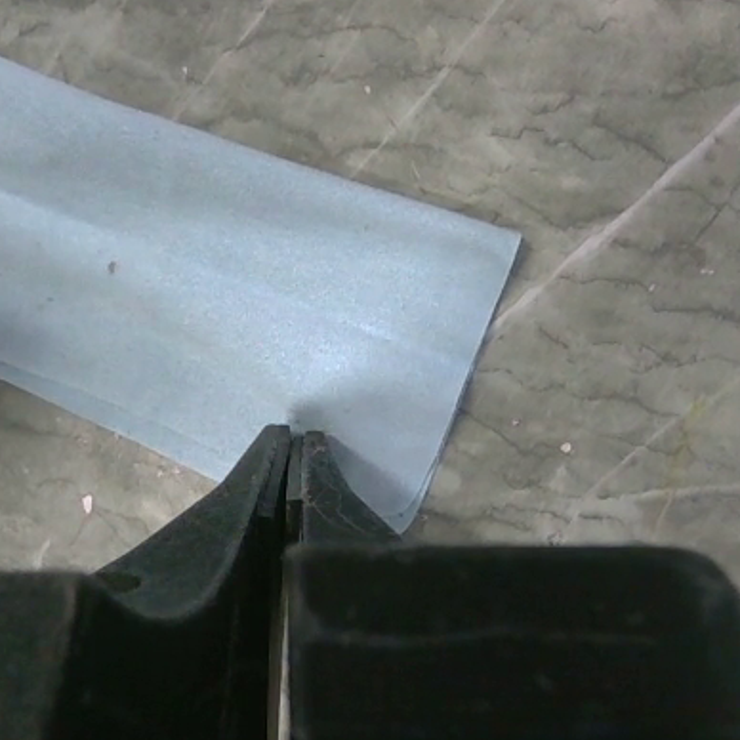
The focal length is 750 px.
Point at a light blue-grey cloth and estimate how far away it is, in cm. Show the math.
Position in the image: (187, 288)
Opposite edges: (109, 428), (211, 136)
Size in pixels = √((211 - 109)² + (428 - 136)²) = 309 px
Actual size ≈ 6.7 cm
Distance from the camera = focal length · actual size / size in pixels = 750 · 6.7 / 309 = 16.3 cm
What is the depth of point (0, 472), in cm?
17.8
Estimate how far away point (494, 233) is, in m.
0.135
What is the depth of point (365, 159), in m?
0.141
